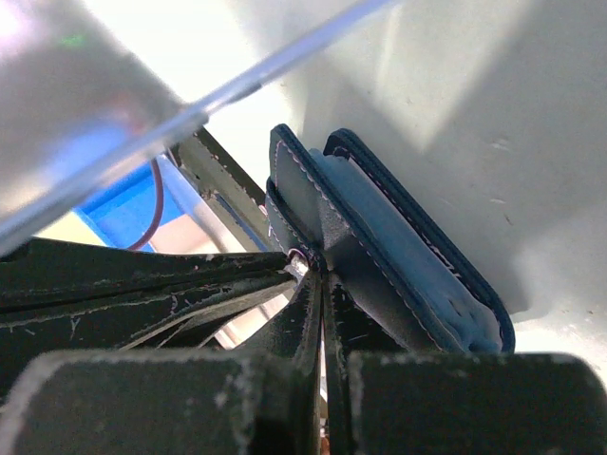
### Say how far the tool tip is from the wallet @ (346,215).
5.3 centimetres

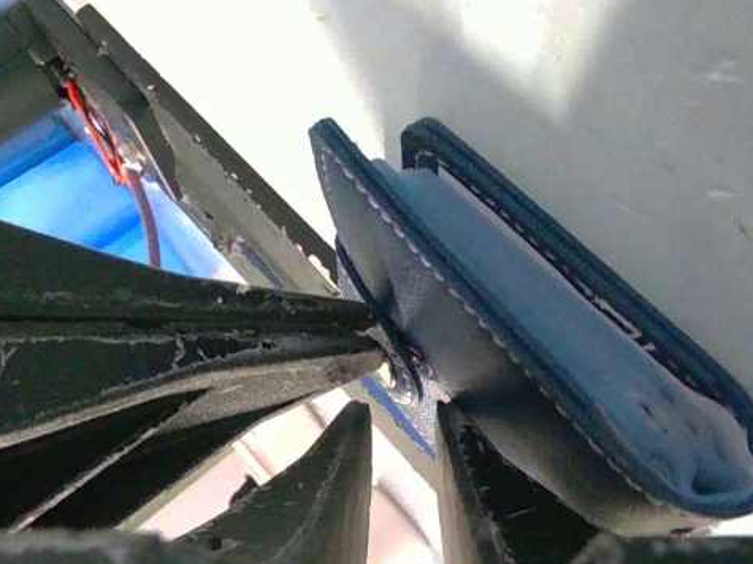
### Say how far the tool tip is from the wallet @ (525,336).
6.7 centimetres

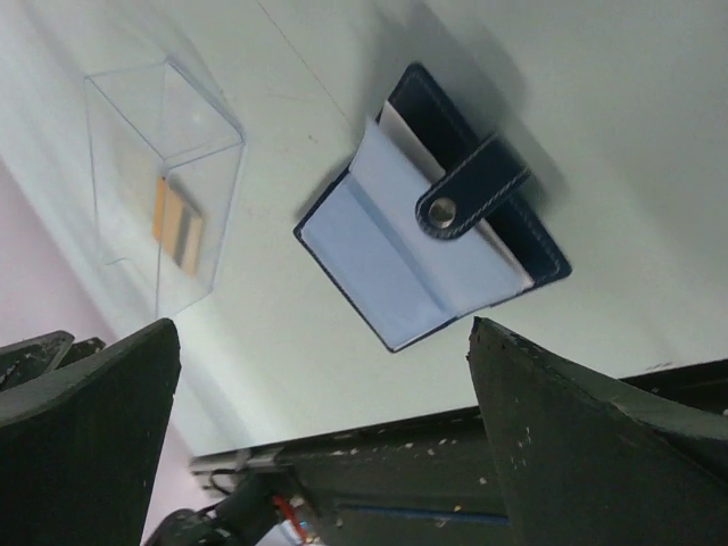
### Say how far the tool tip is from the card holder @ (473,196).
7.4 centimetres

